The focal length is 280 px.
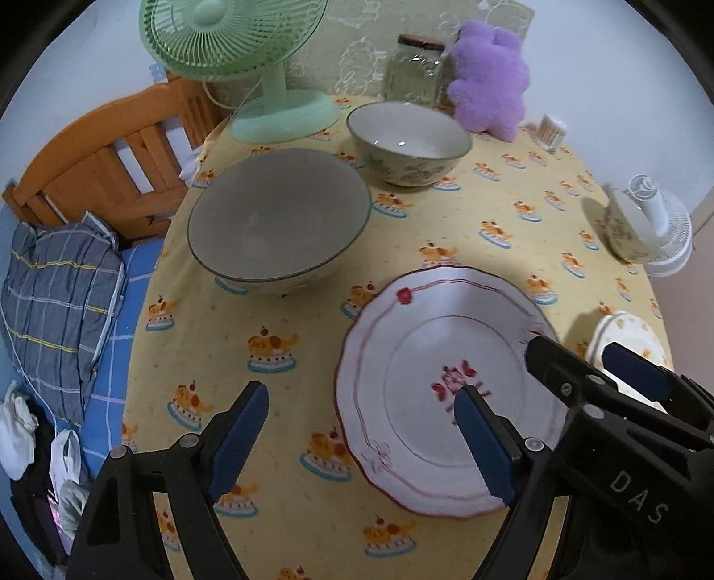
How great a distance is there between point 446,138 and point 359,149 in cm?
10.4

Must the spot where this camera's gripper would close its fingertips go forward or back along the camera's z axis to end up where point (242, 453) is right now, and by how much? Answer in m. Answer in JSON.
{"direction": "back", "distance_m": 0.050}

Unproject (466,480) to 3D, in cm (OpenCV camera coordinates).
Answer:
(7.1, 11.4, 15.0)

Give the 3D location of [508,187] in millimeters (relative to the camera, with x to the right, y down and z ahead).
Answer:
(195, -164, 298)

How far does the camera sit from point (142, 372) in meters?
0.176

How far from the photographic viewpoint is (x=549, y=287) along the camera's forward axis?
238 millimetres

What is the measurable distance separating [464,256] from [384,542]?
250 mm

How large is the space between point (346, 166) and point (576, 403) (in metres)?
0.197

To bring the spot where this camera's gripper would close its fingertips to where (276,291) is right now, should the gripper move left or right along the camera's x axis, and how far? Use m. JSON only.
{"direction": "left", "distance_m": 0.054}

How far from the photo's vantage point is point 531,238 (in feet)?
0.863

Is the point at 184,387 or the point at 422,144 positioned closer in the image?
the point at 184,387

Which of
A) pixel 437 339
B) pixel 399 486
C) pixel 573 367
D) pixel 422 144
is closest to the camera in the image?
pixel 573 367

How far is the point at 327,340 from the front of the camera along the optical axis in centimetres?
20.3

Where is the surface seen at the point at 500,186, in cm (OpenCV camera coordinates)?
(18.3, -16.3, 29.7)

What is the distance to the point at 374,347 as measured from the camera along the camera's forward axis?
0.180 metres

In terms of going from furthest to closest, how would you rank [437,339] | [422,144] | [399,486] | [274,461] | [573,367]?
1. [422,144]
2. [437,339]
3. [274,461]
4. [399,486]
5. [573,367]

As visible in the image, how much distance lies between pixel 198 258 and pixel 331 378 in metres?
0.121

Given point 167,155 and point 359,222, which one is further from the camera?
point 167,155

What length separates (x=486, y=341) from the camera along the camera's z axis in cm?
20.1

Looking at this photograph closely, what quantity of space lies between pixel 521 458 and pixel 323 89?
0.558 m

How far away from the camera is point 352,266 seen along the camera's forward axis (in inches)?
9.06

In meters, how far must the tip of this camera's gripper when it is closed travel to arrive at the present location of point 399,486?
0.072

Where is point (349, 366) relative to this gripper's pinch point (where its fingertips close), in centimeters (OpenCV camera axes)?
(-0.6, -0.2, 3.5)

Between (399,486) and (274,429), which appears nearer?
(399,486)

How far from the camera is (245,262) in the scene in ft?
0.594

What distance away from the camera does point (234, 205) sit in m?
0.183

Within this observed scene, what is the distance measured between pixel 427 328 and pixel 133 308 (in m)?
0.672
